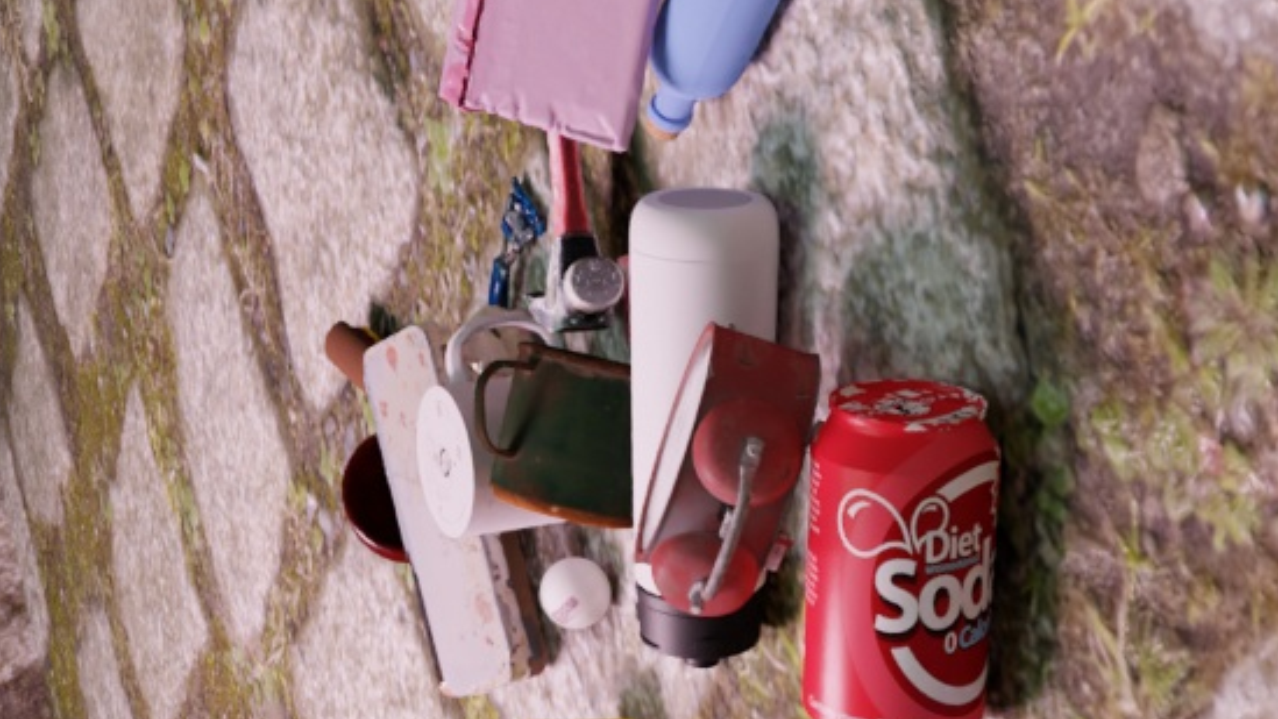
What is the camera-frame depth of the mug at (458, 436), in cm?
117.5
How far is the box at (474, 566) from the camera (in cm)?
126.9
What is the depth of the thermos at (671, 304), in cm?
102.8
